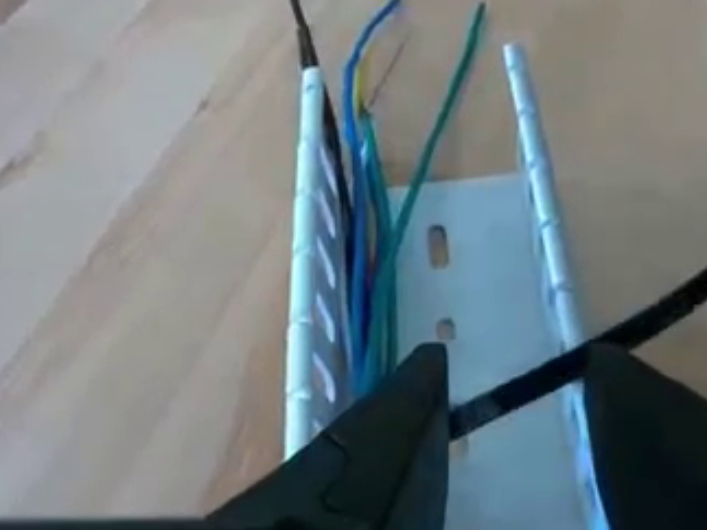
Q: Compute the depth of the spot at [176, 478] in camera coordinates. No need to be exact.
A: Approximately 0.17 m.
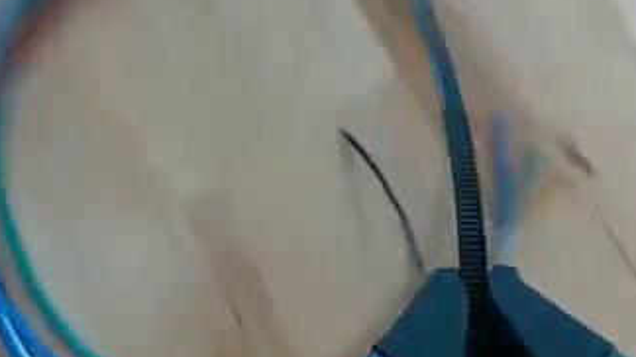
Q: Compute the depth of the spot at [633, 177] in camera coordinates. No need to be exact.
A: Approximately 0.23 m.
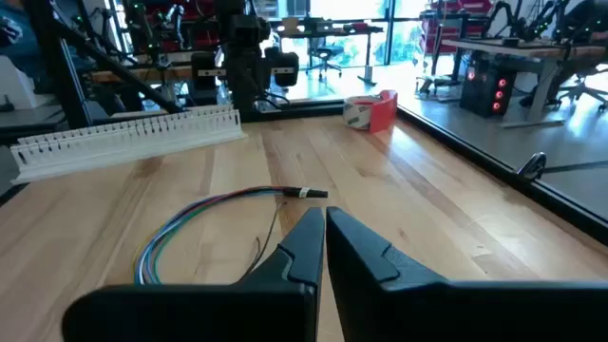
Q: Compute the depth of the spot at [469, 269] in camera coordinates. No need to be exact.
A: Approximately 0.31 m.
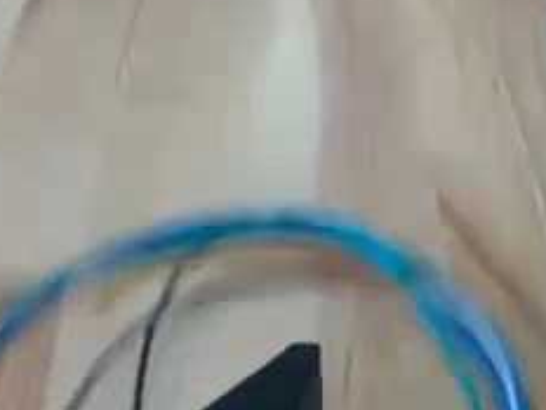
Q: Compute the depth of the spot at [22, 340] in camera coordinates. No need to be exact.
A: Approximately 0.26 m.
